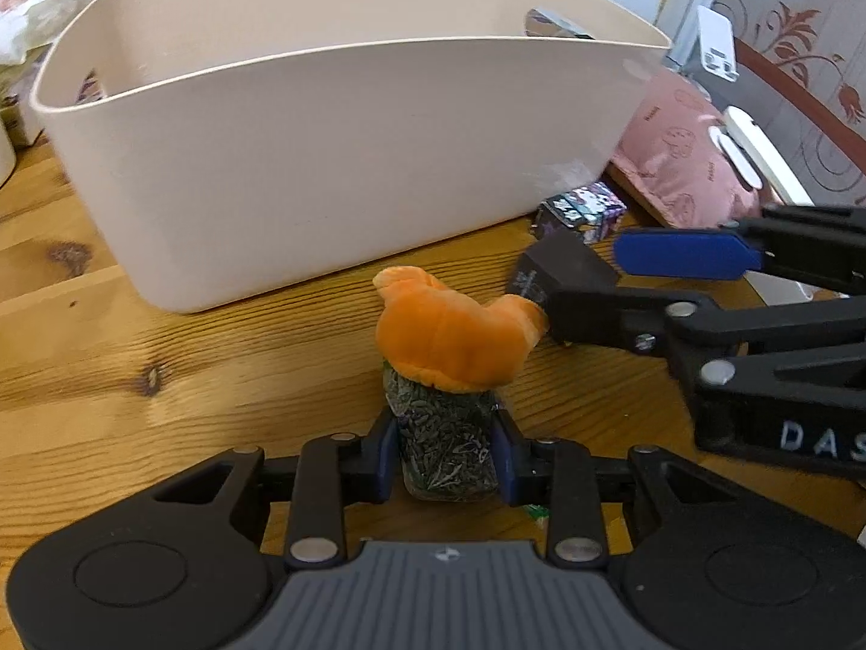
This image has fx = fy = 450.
**Question:** Output the position of the orange toy relative to the camera: x, y, z in m, axes x right, y down, z forward.
**Answer:** (0.000, 0.009, 0.132)

